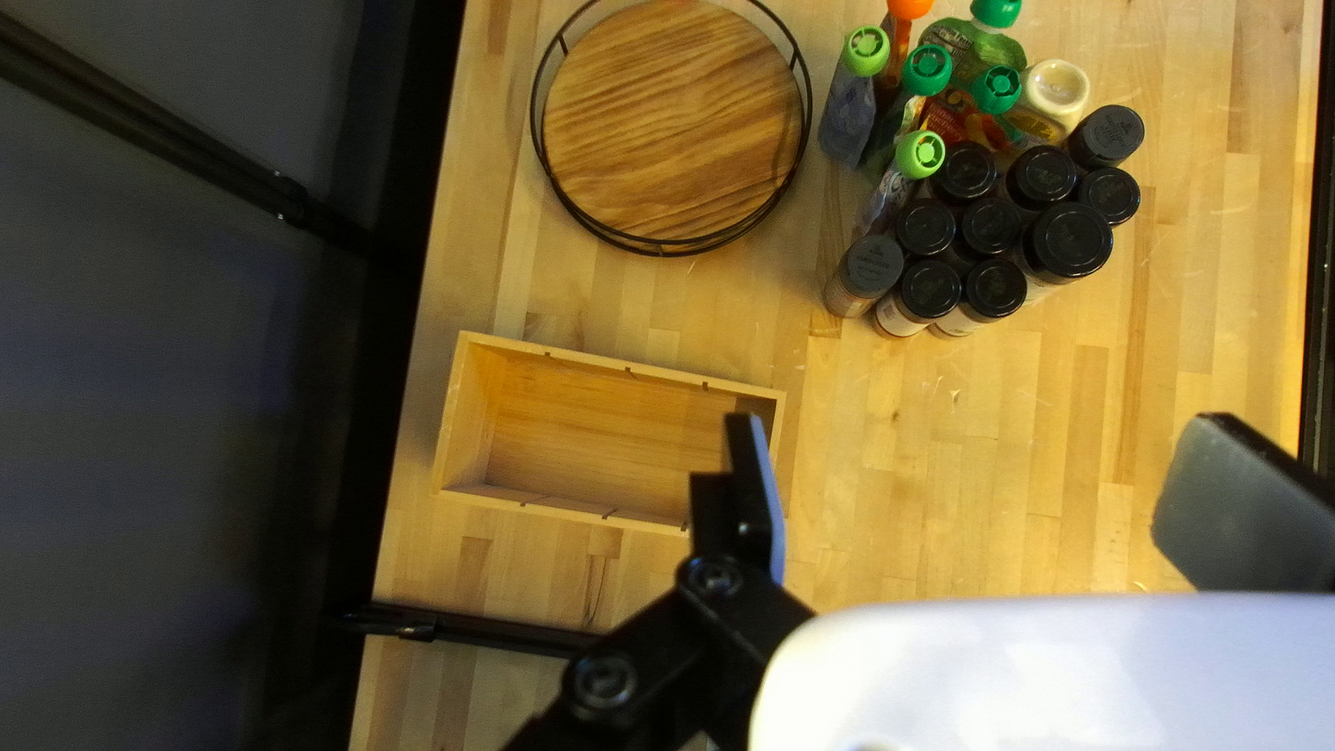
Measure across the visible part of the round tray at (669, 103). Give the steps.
True span ≈ 24.7 cm
Edges: (530, 127), (809, 127)
Apparent span = 809 - 530 = 279 px
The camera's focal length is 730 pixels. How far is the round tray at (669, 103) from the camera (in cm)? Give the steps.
Distance from the camera = focal length × true span / apparent span = 730 × 24.7 / 279 = 64.6 cm
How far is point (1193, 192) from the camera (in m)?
0.630
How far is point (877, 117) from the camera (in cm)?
56.6
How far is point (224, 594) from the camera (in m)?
0.663
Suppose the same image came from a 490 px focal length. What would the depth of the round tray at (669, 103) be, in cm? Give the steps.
Distance from the camera = focal length × true span / apparent span = 490 × 24.7 / 279 = 43.4 cm
